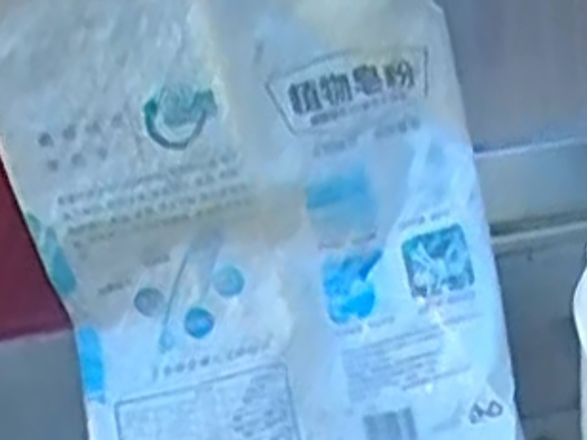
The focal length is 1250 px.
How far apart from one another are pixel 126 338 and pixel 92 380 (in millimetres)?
43

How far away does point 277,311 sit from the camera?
103.7cm

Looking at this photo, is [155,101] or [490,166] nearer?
[155,101]

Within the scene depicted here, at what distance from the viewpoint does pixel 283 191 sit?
3.341 feet

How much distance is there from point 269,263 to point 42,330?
18.9 centimetres

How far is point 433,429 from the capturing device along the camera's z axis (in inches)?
38.90

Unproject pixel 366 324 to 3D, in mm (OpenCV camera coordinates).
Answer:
(60, 86, 1028)

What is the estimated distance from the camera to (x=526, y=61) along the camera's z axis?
1.063 metres

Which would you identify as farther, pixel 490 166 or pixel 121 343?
pixel 490 166

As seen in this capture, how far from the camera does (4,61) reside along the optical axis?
0.960 meters

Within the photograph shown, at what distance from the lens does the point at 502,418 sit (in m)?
0.972

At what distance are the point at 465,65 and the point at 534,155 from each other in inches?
6.74

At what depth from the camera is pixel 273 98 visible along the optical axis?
1.010m

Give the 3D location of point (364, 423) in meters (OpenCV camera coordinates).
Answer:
(0.057, 0.164, 0.995)

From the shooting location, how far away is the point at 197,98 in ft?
3.272

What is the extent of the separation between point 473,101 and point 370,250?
19.1cm

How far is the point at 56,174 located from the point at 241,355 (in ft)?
0.663

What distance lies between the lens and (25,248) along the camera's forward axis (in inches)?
40.09

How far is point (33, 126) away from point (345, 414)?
1.064 feet

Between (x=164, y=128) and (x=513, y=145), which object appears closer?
(x=164, y=128)

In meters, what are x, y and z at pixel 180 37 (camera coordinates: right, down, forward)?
(-0.084, -0.138, 0.984)
